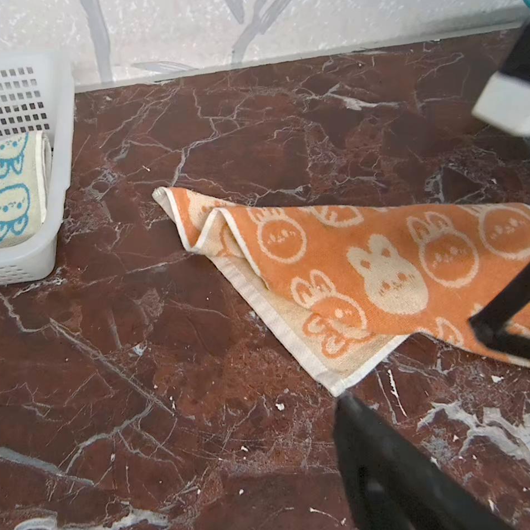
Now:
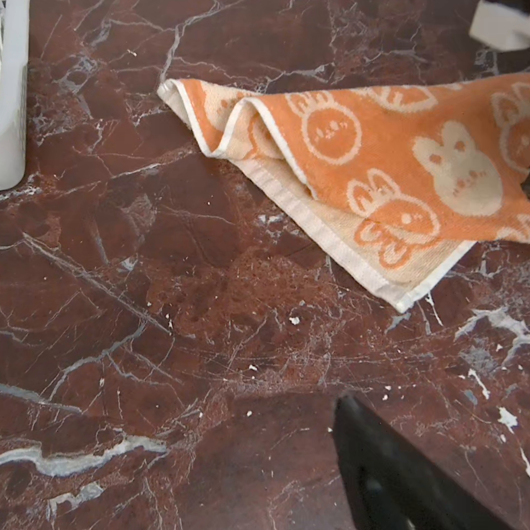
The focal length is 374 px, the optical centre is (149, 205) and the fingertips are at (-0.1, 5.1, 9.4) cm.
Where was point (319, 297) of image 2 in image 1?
[301, 386]
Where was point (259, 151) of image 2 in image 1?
[228, 250]
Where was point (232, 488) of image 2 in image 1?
out of view
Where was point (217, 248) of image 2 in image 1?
[214, 339]
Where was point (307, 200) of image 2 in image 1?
[266, 293]
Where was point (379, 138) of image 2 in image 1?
[320, 245]
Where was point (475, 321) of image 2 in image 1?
[434, 413]
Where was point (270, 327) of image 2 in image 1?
[259, 412]
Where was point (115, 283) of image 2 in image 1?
[127, 366]
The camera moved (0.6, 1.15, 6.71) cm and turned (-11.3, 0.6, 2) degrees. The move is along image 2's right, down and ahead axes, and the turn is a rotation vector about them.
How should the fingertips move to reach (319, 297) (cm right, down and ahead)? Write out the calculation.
Same point in image 1: (301, 386)
Lens distortion: small
Corrected for the turn = (301, 386) rotated by (11.3, -0.6, -2) degrees = (291, 297)
Parallax in x = 291 - 319 = -28 px
Pixels from centre = 291 - 149 = 142 px
Depth = (focal length × move right - pixels from centre × move ahead) / parallax = (374 × 0.6 - 142 × 6.71) / (-28) = (224.4 - 952.82) / (-28) = -728.42 / (-28) = 26.0 cm
Right of the camera ≈ 11.8 cm
Down from the camera ≈ 6.0 cm
From the fingertips = (right, down, depth) - fingertips = (11.8, 6.0, 26.0) - (-0.1, 5.1, 9.4) = (11.9, 0.9, 16.6) cm
Between the fingers? no
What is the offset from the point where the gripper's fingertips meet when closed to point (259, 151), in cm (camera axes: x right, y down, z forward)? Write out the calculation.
Same point in image 1: (228, 250)
Lens distortion: small, but non-square pixels can throw off triangulation
Depth ≈ 30.5 cm
Right of the camera ≈ 8.9 cm
Down from the camera ≈ -4.2 cm
From the fingertips = (right, down, depth) - fingertips = (8.9, -4.2, 30.5) - (-0.1, 5.1, 9.4) = (9.0, -9.3, 21.1) cm
Between the fingers? no
